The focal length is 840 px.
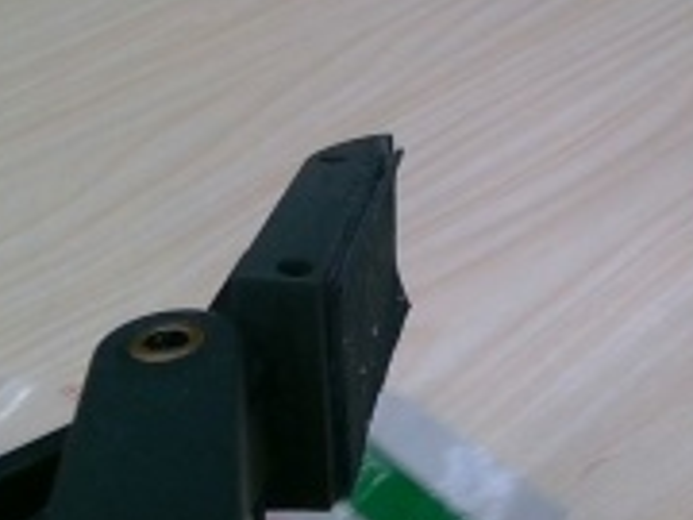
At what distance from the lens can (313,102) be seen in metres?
0.308

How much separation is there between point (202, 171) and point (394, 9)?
0.352 ft

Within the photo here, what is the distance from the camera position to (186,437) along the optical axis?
2.54 inches

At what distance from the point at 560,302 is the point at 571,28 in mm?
131

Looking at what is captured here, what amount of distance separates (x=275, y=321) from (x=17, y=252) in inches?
8.97

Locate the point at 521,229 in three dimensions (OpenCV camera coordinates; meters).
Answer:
(0.054, -0.009, 0.254)

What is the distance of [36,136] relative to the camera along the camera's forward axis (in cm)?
32.0

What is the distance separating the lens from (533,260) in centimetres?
24.5

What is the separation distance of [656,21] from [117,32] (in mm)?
217

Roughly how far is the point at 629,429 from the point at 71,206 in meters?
0.192

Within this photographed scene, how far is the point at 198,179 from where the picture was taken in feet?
0.960

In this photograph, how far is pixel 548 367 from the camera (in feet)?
0.726

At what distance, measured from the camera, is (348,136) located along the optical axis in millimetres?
294

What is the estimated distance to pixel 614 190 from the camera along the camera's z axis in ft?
0.841

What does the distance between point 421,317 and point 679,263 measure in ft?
0.254

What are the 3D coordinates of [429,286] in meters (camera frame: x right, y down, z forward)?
(0.025, 0.008, 0.246)

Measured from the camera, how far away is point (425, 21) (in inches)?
12.96

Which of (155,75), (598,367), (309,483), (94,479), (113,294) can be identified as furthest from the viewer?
(155,75)

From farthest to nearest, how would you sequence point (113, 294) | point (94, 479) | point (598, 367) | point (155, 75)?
1. point (155, 75)
2. point (113, 294)
3. point (598, 367)
4. point (94, 479)

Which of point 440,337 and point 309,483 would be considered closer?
point 309,483

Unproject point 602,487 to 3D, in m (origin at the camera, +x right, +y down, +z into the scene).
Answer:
(0.062, 0.055, 0.199)

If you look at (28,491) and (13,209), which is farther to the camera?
(13,209)

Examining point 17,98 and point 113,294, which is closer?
point 113,294
